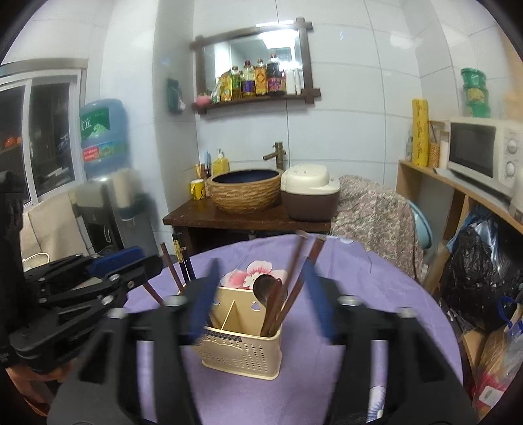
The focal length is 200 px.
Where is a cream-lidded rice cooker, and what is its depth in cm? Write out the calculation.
Location: (309, 192)
Opposite edges: (281, 191), (339, 193)
Size in the image = √((339 − 281)² + (193 − 191)²) = 58 px
Real size ≈ 22.0 cm
Depth = focal length × real size ÷ size in the image = 200 × 22.0 ÷ 58 = 75.9 cm
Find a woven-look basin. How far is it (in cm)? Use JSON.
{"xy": [244, 191], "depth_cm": 82.0}
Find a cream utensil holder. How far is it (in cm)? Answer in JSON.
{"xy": [235, 348], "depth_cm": 20.1}
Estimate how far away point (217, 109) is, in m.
1.119
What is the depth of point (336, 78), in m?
0.910
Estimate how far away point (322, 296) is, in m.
0.088
